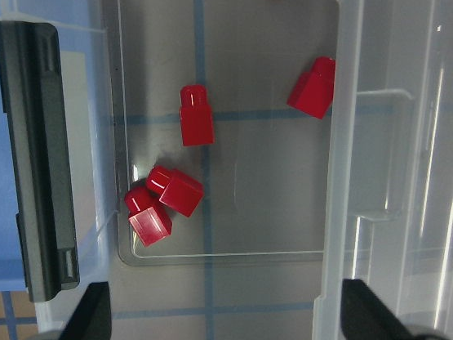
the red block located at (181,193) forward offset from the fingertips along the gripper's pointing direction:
0.22 m
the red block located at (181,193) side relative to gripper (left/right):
Left
